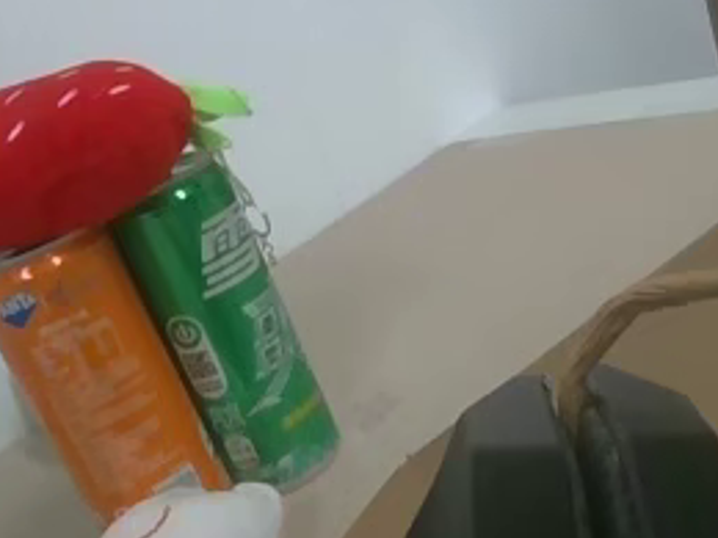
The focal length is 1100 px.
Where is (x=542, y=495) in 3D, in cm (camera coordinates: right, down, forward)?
(1.2, 1.5, 7.2)

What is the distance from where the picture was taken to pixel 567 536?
2.67 inches

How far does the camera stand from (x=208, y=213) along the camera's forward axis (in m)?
0.462

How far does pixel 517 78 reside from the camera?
978 mm

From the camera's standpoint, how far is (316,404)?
1.584 ft

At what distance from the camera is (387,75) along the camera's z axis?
87.3 centimetres

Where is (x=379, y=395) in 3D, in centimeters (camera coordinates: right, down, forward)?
(1.1, 6.1, 53.0)

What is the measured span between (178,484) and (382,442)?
0.093 m

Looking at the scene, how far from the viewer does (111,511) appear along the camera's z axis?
1.458ft

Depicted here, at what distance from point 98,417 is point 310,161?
1.348 ft

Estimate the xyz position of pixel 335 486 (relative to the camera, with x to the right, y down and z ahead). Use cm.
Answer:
(-0.9, 9.2, 46.3)

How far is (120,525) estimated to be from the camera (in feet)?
1.347

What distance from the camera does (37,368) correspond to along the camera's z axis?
0.432 meters

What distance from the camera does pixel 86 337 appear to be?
43.3 centimetres
